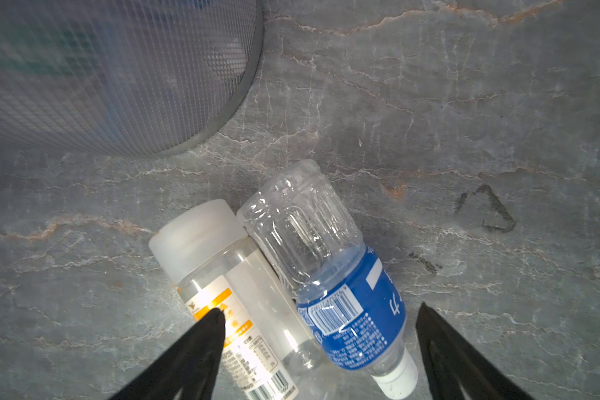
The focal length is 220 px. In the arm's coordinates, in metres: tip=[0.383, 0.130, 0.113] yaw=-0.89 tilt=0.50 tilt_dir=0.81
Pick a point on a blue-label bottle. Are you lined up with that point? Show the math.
Blue-label bottle: at (347, 311)
Where the gripper would land: (322, 285)
Gap right in the image ≈ 0.015 m
Gap up in the image ≈ -0.013 m
Image right, in the arm's axes = (cos(yaw), sin(yaw)) = (cos(-0.89), sin(-0.89)) = (0.629, -0.777)
Image up, in the arm's axes = (-sin(yaw), cos(yaw)) = (0.777, 0.629)
Move = gap right · image right + gap up · image up = 0.015 · (0.629, -0.777) + (-0.013) · (0.777, 0.629) = (-0.001, -0.020) m
New position = tip + move = (0.383, 0.130) + (-0.001, -0.020) = (0.382, 0.110) m
Distance to move = √((-0.001)² + (-0.020)²) = 0.02002 m
Lined up (within 0.02 m)? 0.02002 ≥ 0.02, so no
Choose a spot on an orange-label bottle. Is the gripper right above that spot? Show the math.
Orange-label bottle: at (239, 294)
Where the gripper would land: (322, 285)
Gap right in the image ≈ -0.054 m
Gap up in the image ≈ -0.009 m
Image right, in the arm's axes = (cos(yaw), sin(yaw)) = (cos(-0.89), sin(-0.89)) = (0.629, -0.777)
Image up, in the arm's axes = (-sin(yaw), cos(yaw)) = (0.777, 0.629)
Move = gap right · image right + gap up · image up = -0.054 · (0.629, -0.777) + (-0.009) · (0.777, 0.629) = (-0.041, 0.036) m
New position = tip + move = (0.383, 0.130) + (-0.041, 0.036) = (0.342, 0.166) m
Distance to move = √((-0.041)² + 0.036²) = 0.055 m
Lined up (within 0.02 m)? 0.055 ≥ 0.02, so no
